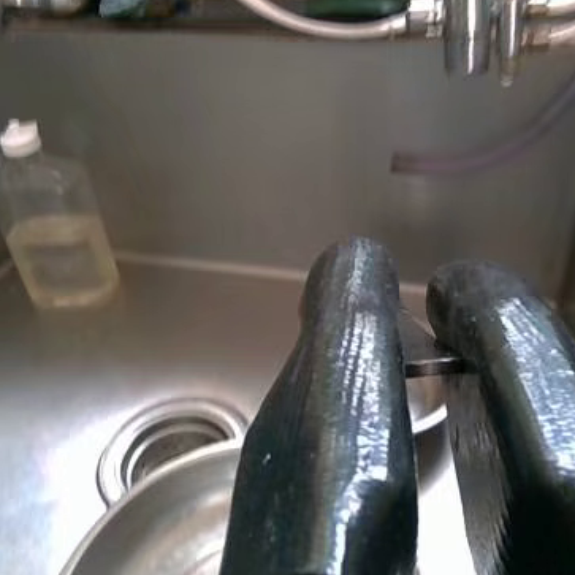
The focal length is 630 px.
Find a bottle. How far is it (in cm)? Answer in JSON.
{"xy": [40, 195], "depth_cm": 51.0}
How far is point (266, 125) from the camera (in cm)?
50.2
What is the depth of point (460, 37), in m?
0.312
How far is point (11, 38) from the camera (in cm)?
51.2
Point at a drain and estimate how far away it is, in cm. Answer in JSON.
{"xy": [170, 430], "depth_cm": 46.0}
